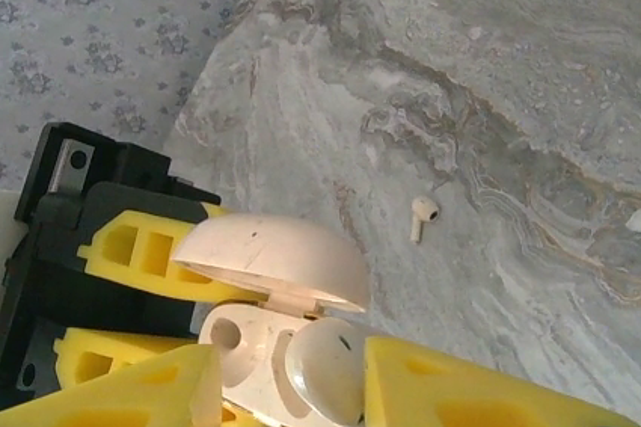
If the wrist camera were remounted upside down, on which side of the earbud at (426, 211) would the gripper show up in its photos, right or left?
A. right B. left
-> A. right
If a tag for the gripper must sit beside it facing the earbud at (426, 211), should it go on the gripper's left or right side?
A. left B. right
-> B. right
